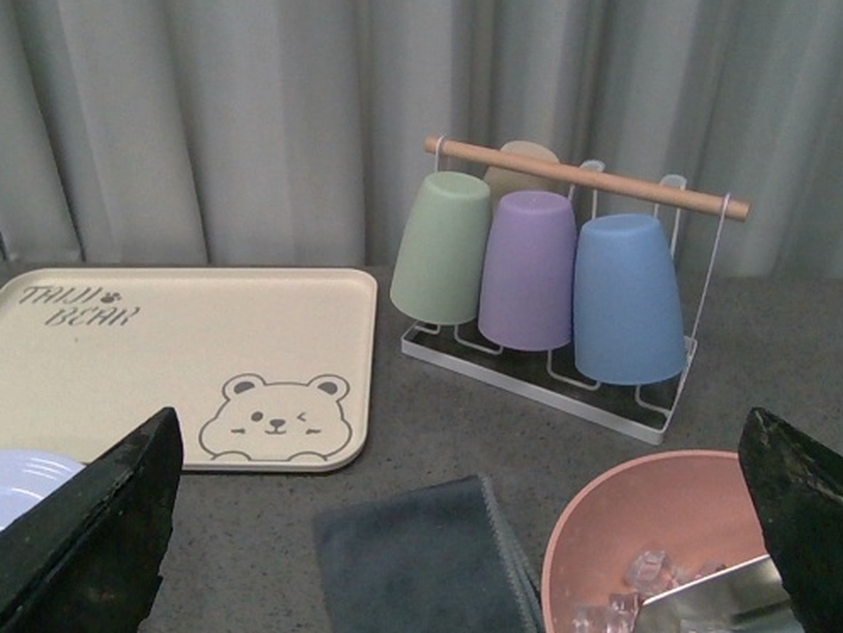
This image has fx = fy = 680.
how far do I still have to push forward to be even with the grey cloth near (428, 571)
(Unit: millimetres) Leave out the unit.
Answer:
187
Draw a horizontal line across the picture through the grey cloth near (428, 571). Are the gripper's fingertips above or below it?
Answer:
above
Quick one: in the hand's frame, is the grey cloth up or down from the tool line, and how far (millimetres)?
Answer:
291 down
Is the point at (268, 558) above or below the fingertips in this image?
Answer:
below
